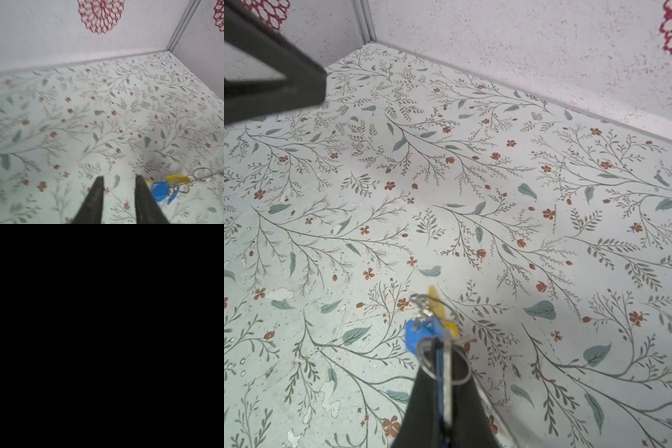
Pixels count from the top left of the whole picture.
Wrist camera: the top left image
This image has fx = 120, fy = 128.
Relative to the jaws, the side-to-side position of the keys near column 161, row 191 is 3.2 inches to the right.
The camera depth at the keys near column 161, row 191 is 9.2 inches.
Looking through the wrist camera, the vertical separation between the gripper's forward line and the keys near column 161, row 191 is 5.6 inches down.
